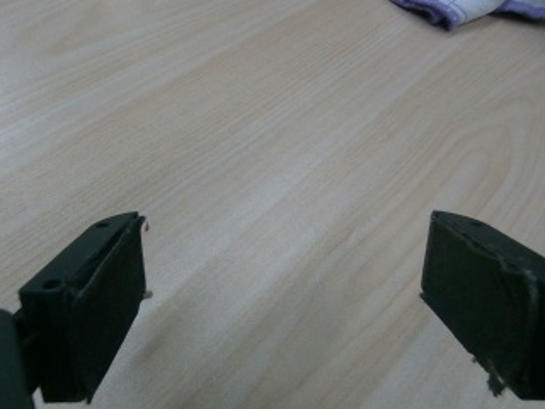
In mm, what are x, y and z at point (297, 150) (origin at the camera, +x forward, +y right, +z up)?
(162, 11, 23)

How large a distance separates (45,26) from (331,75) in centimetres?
15.0

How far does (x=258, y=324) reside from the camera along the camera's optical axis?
0.120 m

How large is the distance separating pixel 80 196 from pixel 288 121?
0.307 ft

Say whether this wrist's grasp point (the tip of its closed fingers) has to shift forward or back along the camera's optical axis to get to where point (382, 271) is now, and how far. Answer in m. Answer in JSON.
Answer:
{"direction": "forward", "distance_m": 0.023}

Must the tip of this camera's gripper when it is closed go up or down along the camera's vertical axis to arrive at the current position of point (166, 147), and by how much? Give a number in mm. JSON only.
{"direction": "up", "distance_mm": 32}

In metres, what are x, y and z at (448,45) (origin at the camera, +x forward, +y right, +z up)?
(0.222, 0.104, 0.094)

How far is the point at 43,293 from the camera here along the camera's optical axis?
5.9 centimetres

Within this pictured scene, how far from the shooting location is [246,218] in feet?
0.461

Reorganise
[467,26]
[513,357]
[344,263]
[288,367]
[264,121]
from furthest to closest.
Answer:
[467,26]
[264,121]
[344,263]
[288,367]
[513,357]

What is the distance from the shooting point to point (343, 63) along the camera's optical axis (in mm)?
199

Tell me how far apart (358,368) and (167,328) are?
61 mm

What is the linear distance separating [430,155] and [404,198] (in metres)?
0.030

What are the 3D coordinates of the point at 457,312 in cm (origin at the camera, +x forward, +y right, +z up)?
(8.3, 4.1, -2.4)

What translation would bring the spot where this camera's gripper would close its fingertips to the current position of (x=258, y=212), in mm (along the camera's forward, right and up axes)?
(29, -10, 5)

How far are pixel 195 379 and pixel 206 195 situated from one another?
66 millimetres

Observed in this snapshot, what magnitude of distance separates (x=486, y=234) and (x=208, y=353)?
83 mm

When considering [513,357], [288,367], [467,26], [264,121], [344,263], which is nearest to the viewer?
[513,357]

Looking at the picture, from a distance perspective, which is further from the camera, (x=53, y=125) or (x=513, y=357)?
(x=53, y=125)

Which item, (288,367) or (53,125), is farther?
(53,125)

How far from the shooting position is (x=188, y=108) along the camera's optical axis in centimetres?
16.7

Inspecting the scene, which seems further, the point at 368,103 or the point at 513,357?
the point at 368,103

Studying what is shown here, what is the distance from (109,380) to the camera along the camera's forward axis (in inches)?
4.13

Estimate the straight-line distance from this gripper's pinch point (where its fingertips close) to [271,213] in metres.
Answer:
0.030

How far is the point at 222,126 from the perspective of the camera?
16.4 centimetres

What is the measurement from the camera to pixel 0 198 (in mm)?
130

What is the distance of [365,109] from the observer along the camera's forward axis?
0.598 ft
